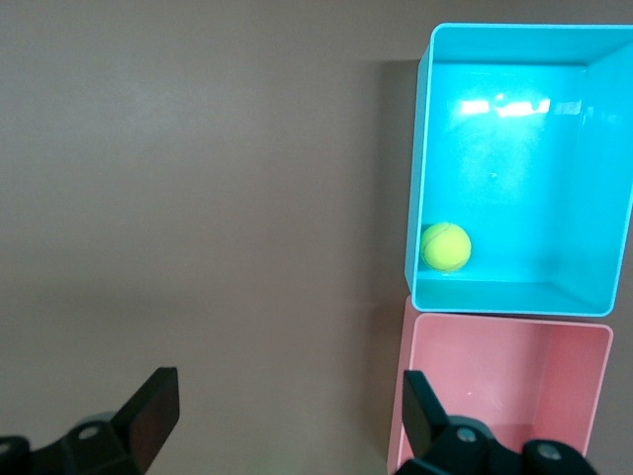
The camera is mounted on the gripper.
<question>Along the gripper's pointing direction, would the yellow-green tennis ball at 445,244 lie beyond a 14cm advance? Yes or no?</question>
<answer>Yes.</answer>
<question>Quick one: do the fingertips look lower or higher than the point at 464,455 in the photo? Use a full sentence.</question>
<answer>The fingertips are higher in the photo.</answer>
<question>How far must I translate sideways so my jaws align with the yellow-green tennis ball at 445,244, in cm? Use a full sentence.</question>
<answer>The left/right displacement of the yellow-green tennis ball at 445,244 relative to the tool tip is 17.4cm right.</answer>
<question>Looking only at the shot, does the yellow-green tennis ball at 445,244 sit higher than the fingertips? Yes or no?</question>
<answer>Yes.</answer>
